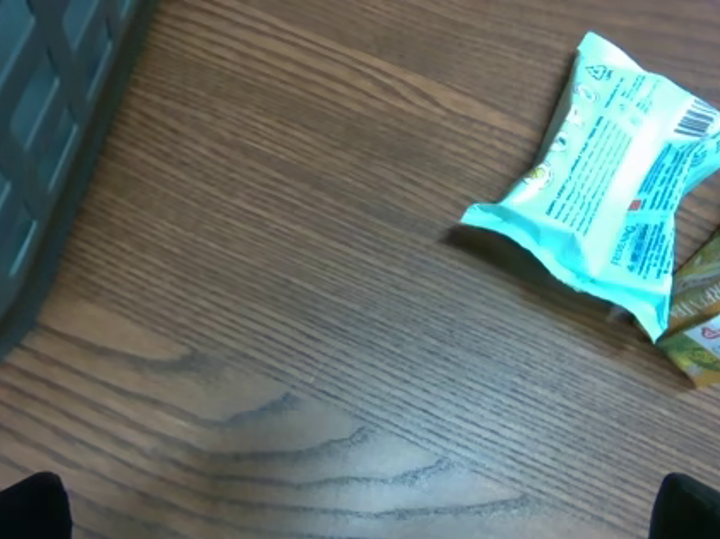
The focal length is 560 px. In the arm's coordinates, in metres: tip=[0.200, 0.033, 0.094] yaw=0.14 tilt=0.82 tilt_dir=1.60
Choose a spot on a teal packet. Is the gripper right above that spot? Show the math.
Teal packet: at (640, 137)
Spot straight below the gripper: (314, 510)
Gap right in the picture ≈ 0.130 m
Gap up in the picture ≈ 0.146 m
Picture right, in the arm's axes = (cos(yaw), sin(yaw)) = (cos(0.14), sin(0.14)) = (0.990, 0.140)
Picture up, in the arm's axes = (-sin(yaw), cos(yaw)) = (-0.140, 0.990)
Move = gap right · picture right + gap up · picture up = 0.130 · (0.990, 0.140) + 0.146 · (-0.140, 0.990) = (0.108, 0.163) m
Goal = tip + move = (0.200, 0.033) + (0.108, 0.163) = (0.308, 0.196) m
Length of the move = √(0.108² + 0.163²) = 0.196 m
Lined up (within 0.02 m)? 0.196 ≥ 0.02, so no
